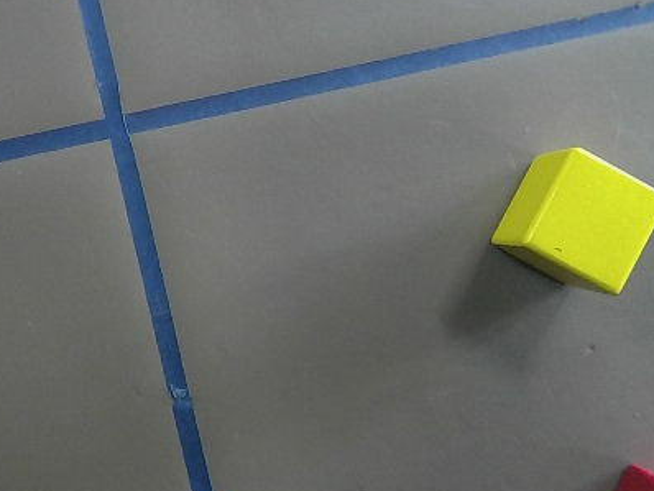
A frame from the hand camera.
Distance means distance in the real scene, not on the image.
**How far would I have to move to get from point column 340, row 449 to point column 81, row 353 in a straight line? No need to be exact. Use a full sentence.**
The distance from point column 340, row 449 to point column 81, row 353 is 14 centimetres.

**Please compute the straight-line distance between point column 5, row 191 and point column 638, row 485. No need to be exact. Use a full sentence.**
Point column 638, row 485 lies at a distance from point column 5, row 191 of about 34 centimetres.

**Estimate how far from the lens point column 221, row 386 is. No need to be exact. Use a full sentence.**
The estimated depth of point column 221, row 386 from the camera is 37 centimetres.

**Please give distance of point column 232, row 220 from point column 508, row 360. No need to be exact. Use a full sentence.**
As the crow flies, point column 232, row 220 to point column 508, row 360 is 15 centimetres.

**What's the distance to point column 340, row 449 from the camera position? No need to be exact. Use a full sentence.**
Point column 340, row 449 appears at a camera distance of 38 centimetres.

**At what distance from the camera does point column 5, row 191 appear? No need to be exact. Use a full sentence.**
Point column 5, row 191 lies at roughly 36 centimetres from the camera.

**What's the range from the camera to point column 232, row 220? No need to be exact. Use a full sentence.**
In this image, the depth of point column 232, row 220 is roughly 37 centimetres.

